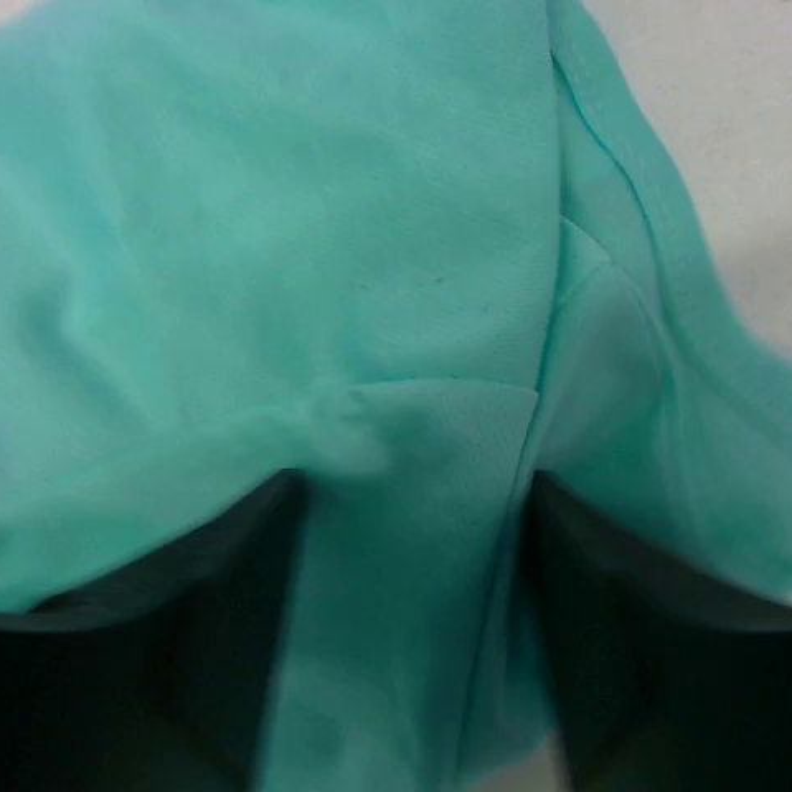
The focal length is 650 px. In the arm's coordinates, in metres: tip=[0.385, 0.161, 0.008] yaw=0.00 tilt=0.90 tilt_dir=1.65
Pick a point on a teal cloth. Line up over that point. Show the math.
Teal cloth: pixel (375, 246)
Going straight down, the gripper lands at: (398, 475)
Offset right in the image ≈ -0.006 m
Offset up in the image ≈ 0.052 m
Image right, in the arm's axes = (cos(yaw), sin(yaw)) = (cos(0.00), sin(0.00)) = (1.000, 0.000)
Image up, in the arm's axes = (-sin(yaw), cos(yaw)) = (0.000, 1.000)
Move = offset right × image right + offset up × image up = -0.006 × (1.000, 0.000) + 0.052 × (0.000, 1.000) = (-0.006, 0.052) m
Goal = tip + move = (0.385, 0.161) + (-0.006, 0.052) = (0.379, 0.213) m
Distance to move = √((-0.006)² + 0.052²) = 0.052 m
Lined up already (within 0.02 m)? 0.052 ≥ 0.02, so no
